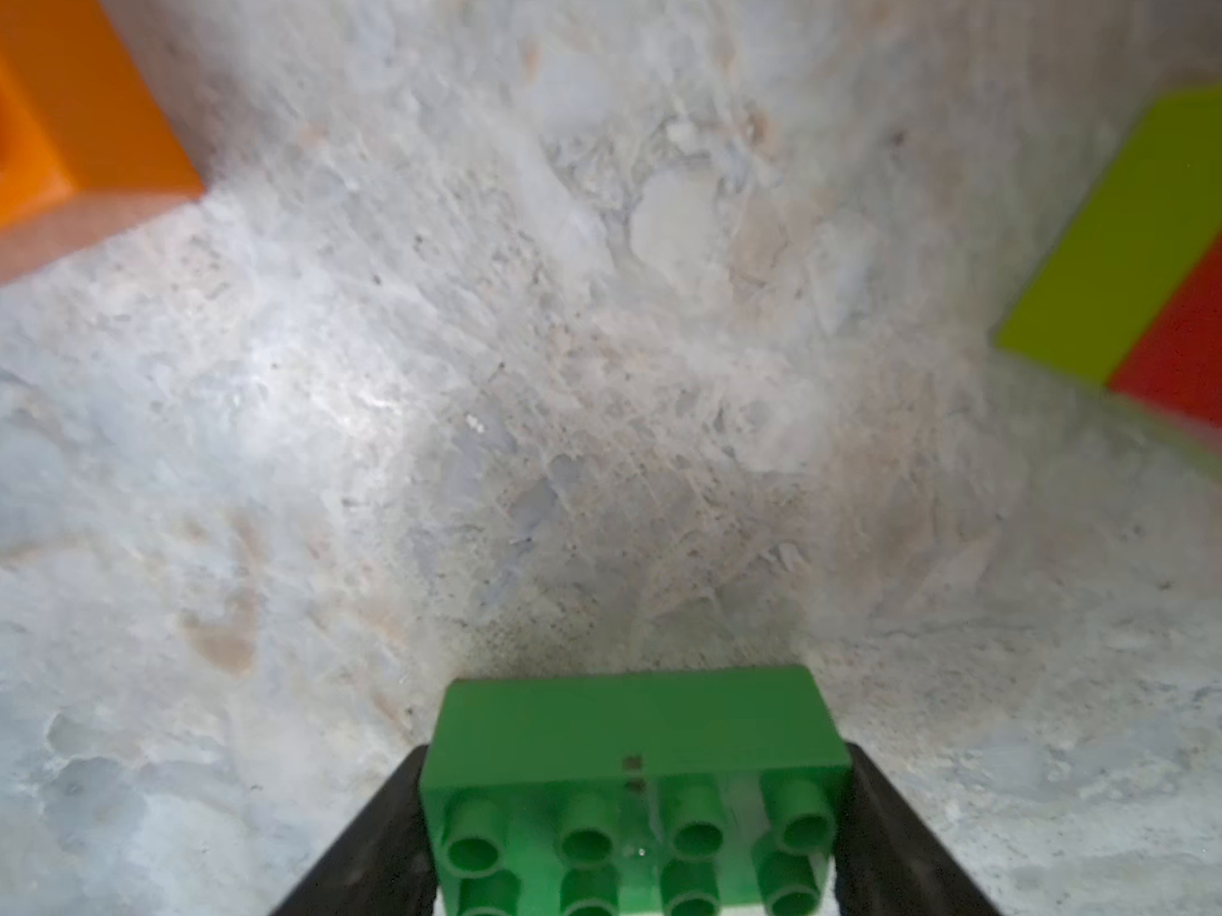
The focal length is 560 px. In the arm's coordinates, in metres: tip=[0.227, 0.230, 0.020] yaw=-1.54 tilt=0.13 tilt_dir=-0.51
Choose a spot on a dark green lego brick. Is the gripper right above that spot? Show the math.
Dark green lego brick: at (646, 792)
Going straight down, the gripper lands at: (630, 767)
Offset right in the picture ~ 0.001 m
Offset up in the picture ~ 0.011 m, after correcting for the viewing angle (in raw pixels, the point is below the landing spot)
Picture right, in the arm's axes = (cos(yaw), sin(yaw)) = (cos(-1.54), sin(-1.54)) = (0.031, -1.000)
Picture up, in the arm's axes = (-sin(yaw), cos(yaw)) = (1.000, 0.031)
Move = offset right * picture right + offset up * picture up = 0.001 * (0.031, -1.000) + 0.011 * (1.000, 0.031) = (0.011, -0.001) m
New position = tip + move = (0.227, 0.230) + (0.011, -0.001) = (0.238, 0.229) m
Distance to move = sqrt(0.011**2 + (-0.001)**2) = 0.011 m
Lined up (within 0.02 m)? 0.011 < 0.02, so yes
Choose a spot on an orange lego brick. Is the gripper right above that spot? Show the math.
Orange lego brick: at (14, 147)
Going straight down, the gripper lands at: (630, 767)
Offset right in the picture ~ -0.056 m
Offset up in the picture ~ 0.087 m
Picture right, in the arm's axes = (cos(yaw), sin(yaw)) = (cos(-1.54), sin(-1.54)) = (0.031, -1.000)
Picture up, in the arm's axes = (-sin(yaw), cos(yaw)) = (1.000, 0.031)
Move = offset right * picture right + offset up * picture up = -0.056 * (0.031, -1.000) + 0.087 * (1.000, 0.031) = (0.085, 0.059) m
New position = tip + move = (0.227, 0.230) + (0.085, 0.059) = (0.312, 0.289) m
Distance to move = sqrt(0.085**2 + 0.059**2) = 0.103 m
Lined up (within 0.02 m)? 0.103 >= 0.02, so no
